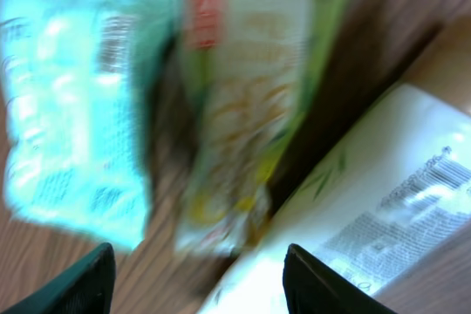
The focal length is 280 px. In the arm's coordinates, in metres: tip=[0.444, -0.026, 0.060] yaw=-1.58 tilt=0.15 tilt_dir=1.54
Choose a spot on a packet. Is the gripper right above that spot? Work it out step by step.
Packet: pixel (79, 47)
Where the gripper would land: (217, 165)
Gap right in the image ≈ -0.062 m
Gap up in the image ≈ 0.063 m
Image right, in the arm's axes = (cos(yaw), sin(yaw)) = (cos(-1.58), sin(-1.58)) = (-0.009, -1.000)
Image up, in the arm's axes = (-sin(yaw), cos(yaw)) = (1.000, -0.009)
Move = gap right × image right + gap up × image up = -0.062 × (-0.009, -1.000) + 0.063 × (1.000, -0.009) = (0.064, 0.061) m
Goal = tip + move = (0.444, -0.026) + (0.064, 0.061) = (0.508, 0.035) m
Length of the move = √(0.064² + 0.061²) = 0.088 m
Lined up (within 0.02 m)? 0.088 ≥ 0.02, so no
